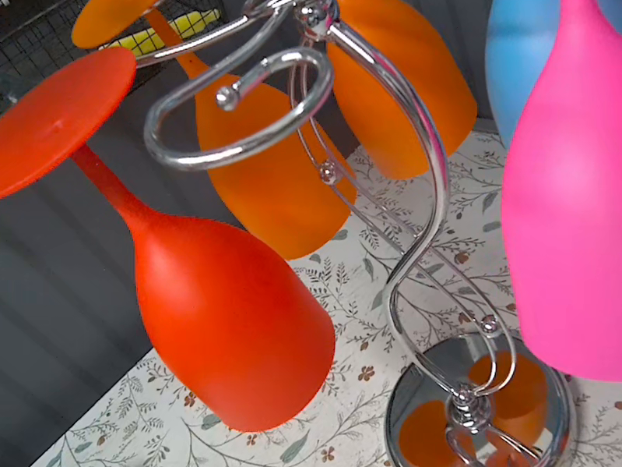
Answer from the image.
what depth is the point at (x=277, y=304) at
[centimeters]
approx. 25.7 centimeters
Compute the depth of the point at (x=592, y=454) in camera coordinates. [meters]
approx. 0.339 meters
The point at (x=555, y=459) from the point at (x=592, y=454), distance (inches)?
approx. 1.2 inches
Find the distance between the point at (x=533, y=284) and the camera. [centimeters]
approx. 18.1 centimeters
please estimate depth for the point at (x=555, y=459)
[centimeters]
approx. 33.1 centimeters
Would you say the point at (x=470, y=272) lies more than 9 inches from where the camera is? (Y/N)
Y
